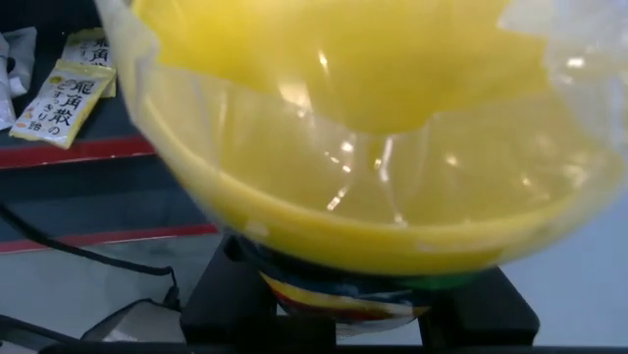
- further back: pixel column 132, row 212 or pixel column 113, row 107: pixel column 132, row 212
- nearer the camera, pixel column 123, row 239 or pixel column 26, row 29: pixel column 26, row 29
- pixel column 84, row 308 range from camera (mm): 973
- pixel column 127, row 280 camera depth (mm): 1002
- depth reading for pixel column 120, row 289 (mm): 993
